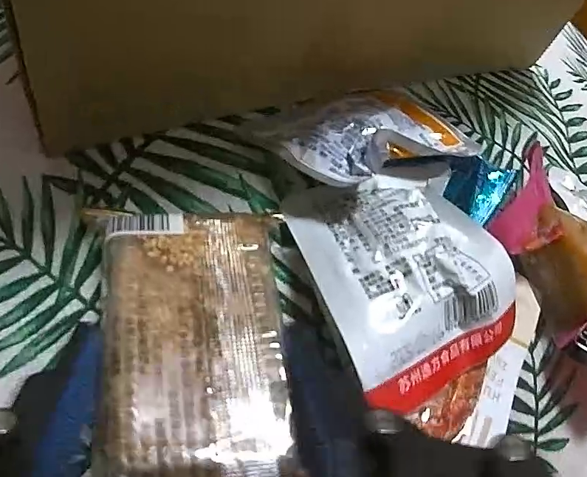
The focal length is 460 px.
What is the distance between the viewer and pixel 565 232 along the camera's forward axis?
0.159 m

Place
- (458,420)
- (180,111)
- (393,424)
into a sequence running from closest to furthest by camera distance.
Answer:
(393,424) < (458,420) < (180,111)

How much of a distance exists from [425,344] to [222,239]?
66 millimetres

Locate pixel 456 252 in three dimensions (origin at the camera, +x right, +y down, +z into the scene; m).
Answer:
(0.052, 0.005, 0.137)

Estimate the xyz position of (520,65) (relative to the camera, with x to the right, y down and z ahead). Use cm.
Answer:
(15.9, -11.0, 26.3)

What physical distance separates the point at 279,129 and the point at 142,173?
0.056 metres

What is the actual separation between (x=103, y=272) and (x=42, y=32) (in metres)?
0.068

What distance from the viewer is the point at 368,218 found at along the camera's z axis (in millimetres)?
143

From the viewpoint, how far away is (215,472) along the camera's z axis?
9.0cm

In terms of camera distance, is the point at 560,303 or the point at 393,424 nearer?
the point at 393,424

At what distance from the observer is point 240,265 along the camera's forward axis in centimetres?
12.5

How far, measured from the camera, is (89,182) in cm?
14.4

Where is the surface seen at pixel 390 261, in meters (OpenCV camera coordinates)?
(0.028, 0.007, 0.131)

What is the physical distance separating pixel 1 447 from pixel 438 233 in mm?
129

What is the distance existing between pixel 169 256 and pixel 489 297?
0.100 metres

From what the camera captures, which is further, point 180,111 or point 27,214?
point 180,111

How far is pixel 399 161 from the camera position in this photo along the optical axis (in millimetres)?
160

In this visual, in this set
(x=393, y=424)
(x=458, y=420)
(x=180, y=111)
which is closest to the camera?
(x=393, y=424)

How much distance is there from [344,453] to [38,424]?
0.057 m

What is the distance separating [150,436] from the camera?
0.091 metres

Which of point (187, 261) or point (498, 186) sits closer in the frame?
point (187, 261)

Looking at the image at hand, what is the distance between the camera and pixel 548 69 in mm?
289

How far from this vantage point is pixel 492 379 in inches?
6.09
